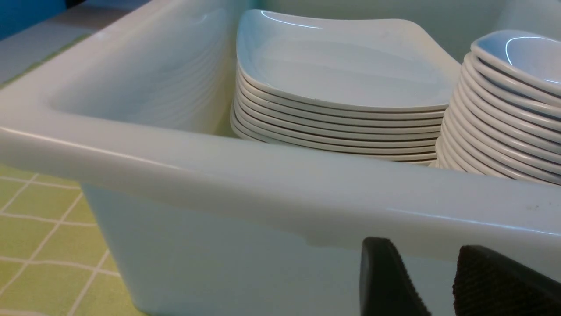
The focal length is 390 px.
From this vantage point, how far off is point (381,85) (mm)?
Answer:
390
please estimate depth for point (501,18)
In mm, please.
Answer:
446
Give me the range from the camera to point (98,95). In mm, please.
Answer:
201
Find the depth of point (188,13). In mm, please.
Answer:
315
